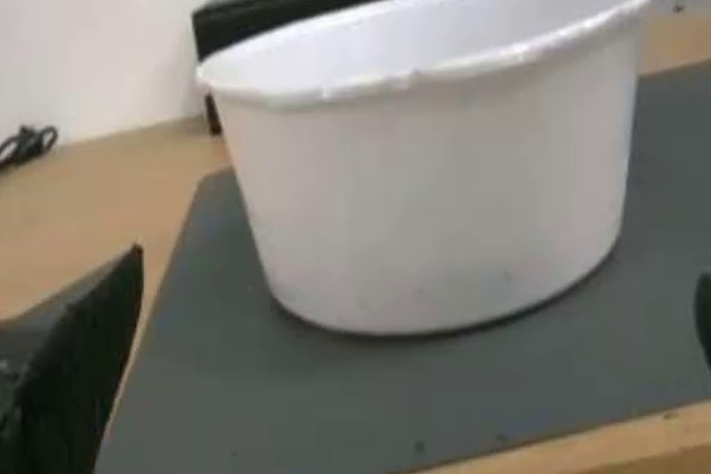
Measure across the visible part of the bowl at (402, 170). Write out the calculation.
Actual span ≈ 17.9 cm
Endpoints: (247, 210), (633, 111)
Apparent span = sqrt((633 - 247)^2 + (210 - 111)^2) = 398 px
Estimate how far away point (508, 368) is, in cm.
29.1
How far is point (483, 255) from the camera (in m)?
0.302
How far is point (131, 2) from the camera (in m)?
0.832
